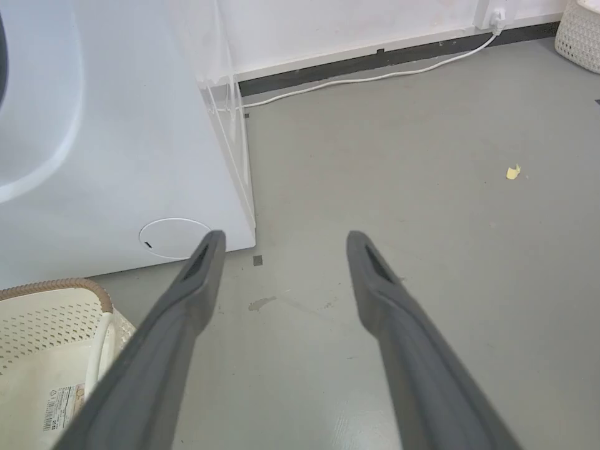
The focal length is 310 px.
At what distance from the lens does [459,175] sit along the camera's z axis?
652mm

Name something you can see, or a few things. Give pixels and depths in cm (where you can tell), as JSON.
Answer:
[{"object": "yellow scrap", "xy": [512, 172], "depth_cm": 64.6}, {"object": "white cable", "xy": [380, 77]}, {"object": "white washing machine", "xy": [97, 125], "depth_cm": 32.8}]

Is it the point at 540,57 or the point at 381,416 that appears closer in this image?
the point at 381,416

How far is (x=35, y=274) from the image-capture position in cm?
49.3

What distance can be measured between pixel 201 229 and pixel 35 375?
366 mm

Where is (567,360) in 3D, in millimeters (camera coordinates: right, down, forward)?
(374, 190, 427)

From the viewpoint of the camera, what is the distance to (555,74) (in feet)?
2.697

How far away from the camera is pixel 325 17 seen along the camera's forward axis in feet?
2.621

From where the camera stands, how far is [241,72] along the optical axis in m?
0.861

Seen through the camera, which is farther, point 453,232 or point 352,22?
point 352,22

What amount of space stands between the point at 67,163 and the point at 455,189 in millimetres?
648

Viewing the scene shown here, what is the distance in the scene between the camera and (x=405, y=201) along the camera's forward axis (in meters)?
0.627

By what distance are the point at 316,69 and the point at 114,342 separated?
82.0 cm

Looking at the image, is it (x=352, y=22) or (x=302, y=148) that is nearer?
(x=302, y=148)

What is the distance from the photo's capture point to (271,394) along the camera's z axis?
1.410ft

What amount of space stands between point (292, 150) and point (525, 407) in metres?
0.624

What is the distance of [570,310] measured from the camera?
471 millimetres

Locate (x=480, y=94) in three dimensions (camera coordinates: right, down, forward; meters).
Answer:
(0.442, -0.320, 0.798)
